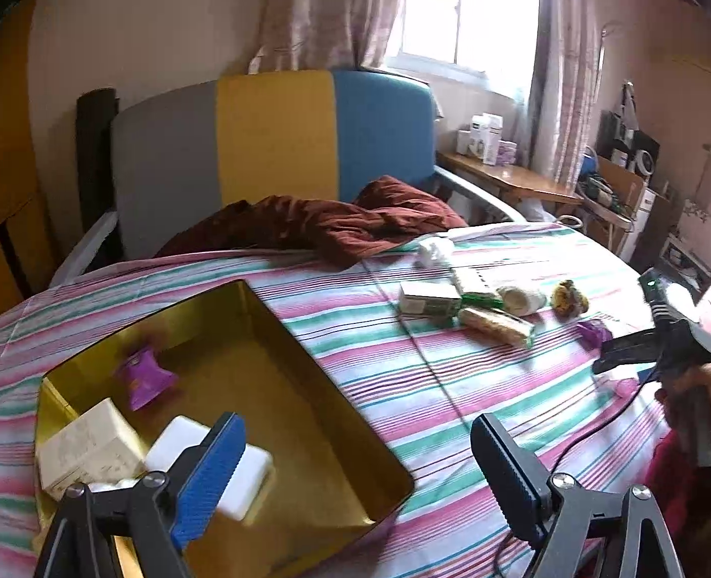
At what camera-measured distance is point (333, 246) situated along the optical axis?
44.0 cm

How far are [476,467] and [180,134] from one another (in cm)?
105.7

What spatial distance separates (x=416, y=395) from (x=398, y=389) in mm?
18

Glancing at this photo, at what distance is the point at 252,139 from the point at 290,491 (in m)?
0.935

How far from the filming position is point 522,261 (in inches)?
20.96

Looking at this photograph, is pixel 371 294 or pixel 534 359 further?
pixel 371 294

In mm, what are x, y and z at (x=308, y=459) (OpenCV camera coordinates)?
(-38, 133, 217)

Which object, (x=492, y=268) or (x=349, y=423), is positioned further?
(x=492, y=268)

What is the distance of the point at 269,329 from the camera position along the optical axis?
297mm

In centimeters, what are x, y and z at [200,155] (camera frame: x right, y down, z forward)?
(-47.0, -42.4, 81.1)

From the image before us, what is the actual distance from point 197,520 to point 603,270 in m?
0.814

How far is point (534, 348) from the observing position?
0.340m

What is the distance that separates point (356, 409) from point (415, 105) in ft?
3.603

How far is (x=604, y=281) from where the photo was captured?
51.7 centimetres

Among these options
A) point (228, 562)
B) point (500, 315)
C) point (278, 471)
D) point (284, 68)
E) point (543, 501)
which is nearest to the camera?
point (543, 501)

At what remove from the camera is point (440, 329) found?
1.165 feet

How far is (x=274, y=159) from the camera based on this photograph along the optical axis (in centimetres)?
88.9

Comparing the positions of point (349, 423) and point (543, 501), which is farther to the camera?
point (349, 423)

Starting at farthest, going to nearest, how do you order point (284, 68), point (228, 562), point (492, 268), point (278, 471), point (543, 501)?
point (284, 68), point (492, 268), point (278, 471), point (228, 562), point (543, 501)

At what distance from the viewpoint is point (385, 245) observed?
1.542ft

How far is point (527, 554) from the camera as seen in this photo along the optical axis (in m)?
0.141

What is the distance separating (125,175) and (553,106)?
1902 millimetres

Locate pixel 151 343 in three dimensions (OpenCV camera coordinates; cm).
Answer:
(-22.6, 5.4, 28.6)
